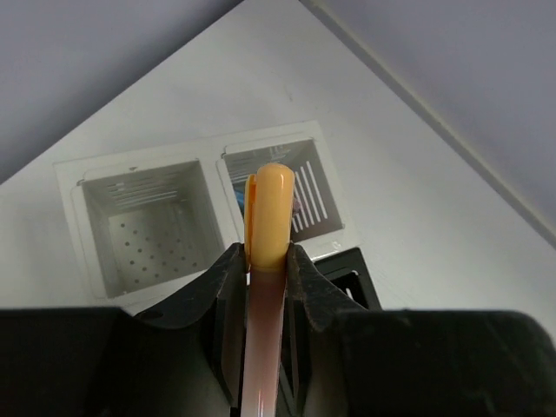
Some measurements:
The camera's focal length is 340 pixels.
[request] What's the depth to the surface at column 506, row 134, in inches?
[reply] 19 inches
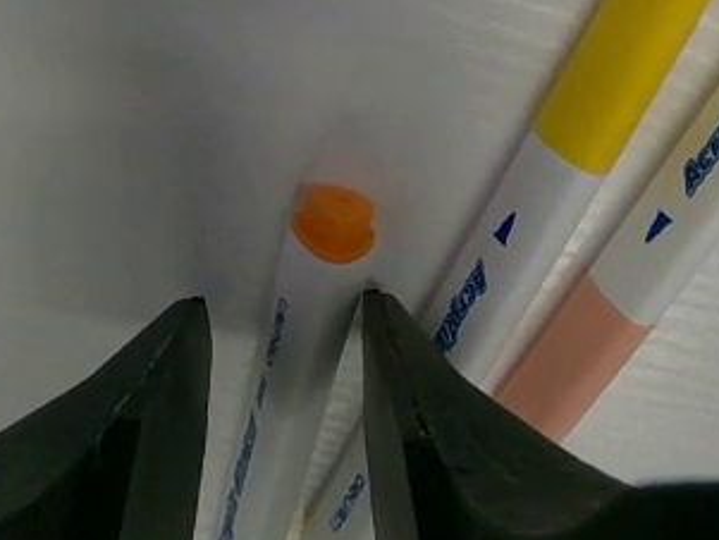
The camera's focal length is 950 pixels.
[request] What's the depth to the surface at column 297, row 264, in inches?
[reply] 6 inches
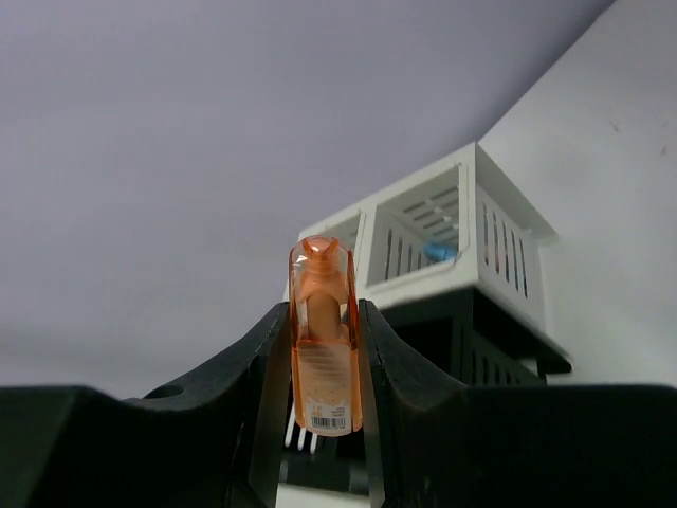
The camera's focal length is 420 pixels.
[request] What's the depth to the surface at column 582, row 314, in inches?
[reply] 11 inches
